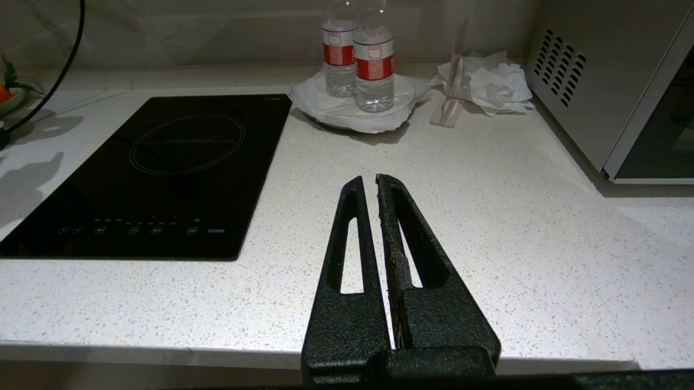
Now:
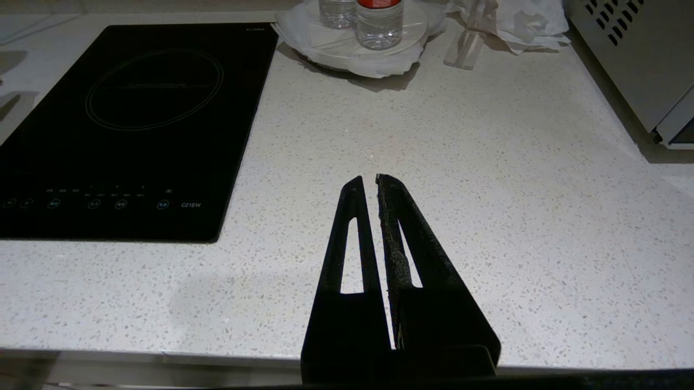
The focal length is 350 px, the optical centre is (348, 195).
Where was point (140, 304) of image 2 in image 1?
[169, 309]
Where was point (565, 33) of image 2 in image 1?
[529, 100]
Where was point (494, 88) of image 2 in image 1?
[471, 141]
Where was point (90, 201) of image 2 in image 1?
[130, 229]
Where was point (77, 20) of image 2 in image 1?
[125, 93]
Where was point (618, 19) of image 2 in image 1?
[565, 87]
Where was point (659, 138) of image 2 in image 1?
[607, 176]
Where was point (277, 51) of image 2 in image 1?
[290, 115]
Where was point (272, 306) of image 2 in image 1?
[283, 310]
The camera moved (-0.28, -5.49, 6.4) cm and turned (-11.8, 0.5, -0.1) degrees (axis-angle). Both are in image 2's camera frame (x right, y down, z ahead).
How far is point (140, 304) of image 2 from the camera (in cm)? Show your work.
Match in image 1: (169, 309)
Lens distortion: small
Without the rotation = (169, 309) rotated by (11.8, -0.5, 0.1) degrees = (173, 233)
Parallax in y = 233 − 304 = -71 px
Pixels from centre = 233 − 195 = 38 px
Depth = (focal length × move down − pixels from centre × move ahead) ÷ parallax = (350 × (-5.49) − 38 × 6.4) ÷ (-71) = (-1921.5 − 243.2) ÷ (-71) = -2164.7 ÷ (-71) = 30.5 cm
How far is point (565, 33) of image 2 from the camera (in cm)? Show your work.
Match in image 1: (529, 100)
Lens distortion: small
Without the rotation = (529, 100) rotated by (11.8, -0.5, 0.1) degrees = (540, 18)
Parallax in x = 540 − 565 = -25 px
Pixels from centre = 540 − 348 = 192 px
Depth = (focal length × move right − pixels from centre × move ahead) ÷ parallax = (350 × (-0.28) − 192 × 6.4) ÷ (-25) = (-98 − 1228.8) ÷ (-25) = -1326.8 ÷ (-25) = 53.1 cm
